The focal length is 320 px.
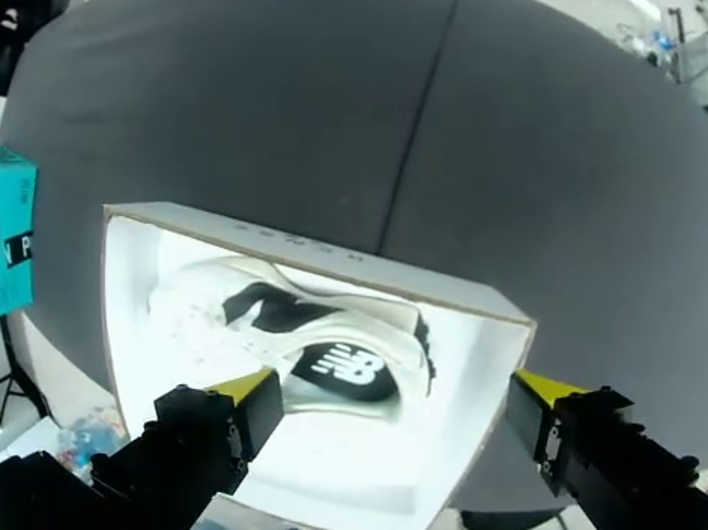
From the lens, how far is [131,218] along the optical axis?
222 millimetres

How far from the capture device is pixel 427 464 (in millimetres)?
328

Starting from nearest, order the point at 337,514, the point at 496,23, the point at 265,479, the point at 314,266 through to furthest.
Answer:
the point at 314,266 → the point at 496,23 → the point at 337,514 → the point at 265,479

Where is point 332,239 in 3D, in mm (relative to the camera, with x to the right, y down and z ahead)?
(-20, -24, 304)

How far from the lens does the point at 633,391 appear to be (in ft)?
0.944

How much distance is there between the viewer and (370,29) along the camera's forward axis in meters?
0.262

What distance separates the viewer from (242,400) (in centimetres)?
8.3

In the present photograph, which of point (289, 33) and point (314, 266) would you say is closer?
point (314, 266)

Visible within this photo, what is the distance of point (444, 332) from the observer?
0.301 m

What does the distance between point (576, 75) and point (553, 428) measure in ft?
1.179

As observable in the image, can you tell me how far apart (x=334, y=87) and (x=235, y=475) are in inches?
12.26

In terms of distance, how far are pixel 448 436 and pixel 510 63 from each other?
0.402m

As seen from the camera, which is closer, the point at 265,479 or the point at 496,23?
the point at 496,23

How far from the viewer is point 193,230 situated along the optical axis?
0.217 metres

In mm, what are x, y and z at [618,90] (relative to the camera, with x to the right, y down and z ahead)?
(300, -206, 230)

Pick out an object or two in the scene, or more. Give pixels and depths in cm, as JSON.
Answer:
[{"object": "shoe", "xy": [299, 335], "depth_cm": 22.6}]

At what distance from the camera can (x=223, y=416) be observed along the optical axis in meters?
0.071

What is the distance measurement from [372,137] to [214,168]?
6.72 inches
